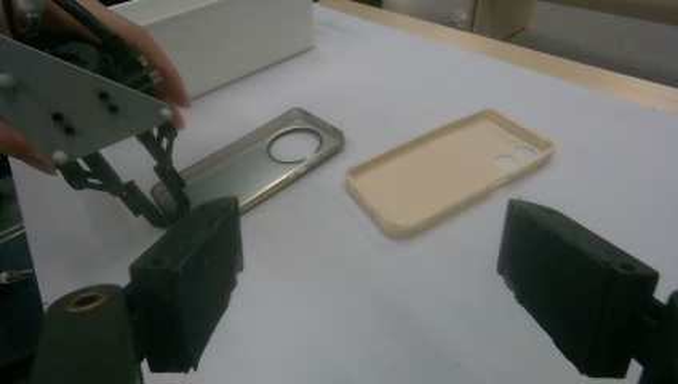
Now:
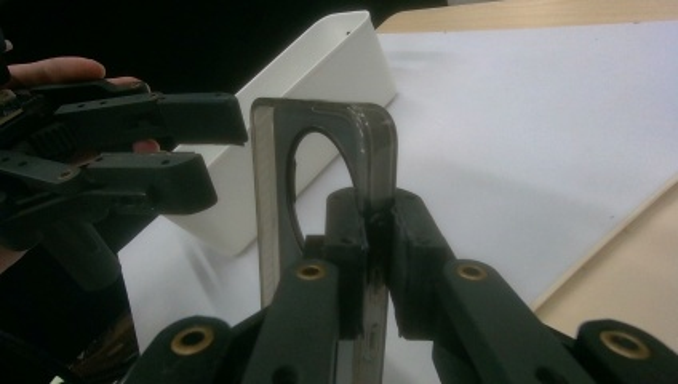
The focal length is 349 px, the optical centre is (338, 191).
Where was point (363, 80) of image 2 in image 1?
[291, 21]
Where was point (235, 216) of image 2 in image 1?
hidden
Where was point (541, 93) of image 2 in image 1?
[406, 71]
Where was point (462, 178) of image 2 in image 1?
[339, 104]
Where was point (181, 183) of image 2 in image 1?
moved
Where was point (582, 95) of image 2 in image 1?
[428, 78]
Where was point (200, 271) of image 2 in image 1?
hidden
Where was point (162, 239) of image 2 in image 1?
hidden
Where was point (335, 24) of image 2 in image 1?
out of view
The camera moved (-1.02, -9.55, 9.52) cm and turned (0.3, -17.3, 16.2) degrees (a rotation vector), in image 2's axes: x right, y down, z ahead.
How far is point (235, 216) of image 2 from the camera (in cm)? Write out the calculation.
In image 1: hidden, so can't triangulate
Depth by eye ≈ 32.5 cm
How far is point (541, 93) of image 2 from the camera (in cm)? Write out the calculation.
In image 1: (406, 71)
Lens distortion: small
Corrected for the turn = (406, 71) rotated by (-0.3, 17.3, -16.2) degrees = (482, 30)
Parallax in y = 30 - 93 = -63 px
Pixels from centre = 30 - 191 = -161 px
Depth = (focal length × move down - pixels from centre × move ahead) / parallax = (349 × (-9.55) - (-161) × 9.52) / (-63) = (-3332.95 - (-1532.72)) / (-63) = -1800.23 / (-63) = 28.6 cm
